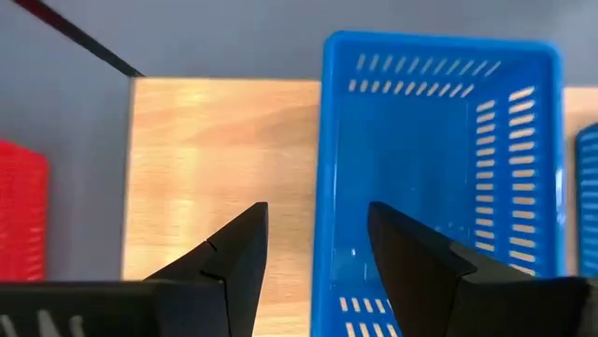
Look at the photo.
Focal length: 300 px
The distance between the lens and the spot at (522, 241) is 16.6 cm.
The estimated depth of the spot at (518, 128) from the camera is 17.0 cm.
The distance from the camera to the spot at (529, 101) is 16.2 cm.
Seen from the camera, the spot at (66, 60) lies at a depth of 25.0 cm.
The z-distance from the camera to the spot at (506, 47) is 14.8 cm.
